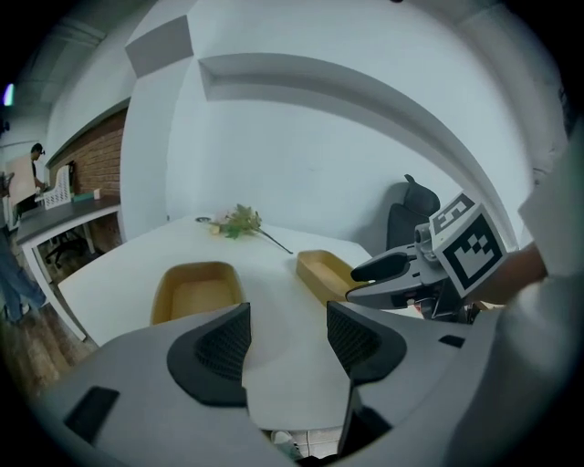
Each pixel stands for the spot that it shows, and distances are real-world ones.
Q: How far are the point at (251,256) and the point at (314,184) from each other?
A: 44.5 cm
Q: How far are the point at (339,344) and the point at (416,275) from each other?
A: 12.6 cm
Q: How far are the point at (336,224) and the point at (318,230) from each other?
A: 9.8 cm
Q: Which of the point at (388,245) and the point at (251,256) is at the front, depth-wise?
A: The point at (251,256)
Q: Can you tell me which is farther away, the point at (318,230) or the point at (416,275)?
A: The point at (318,230)
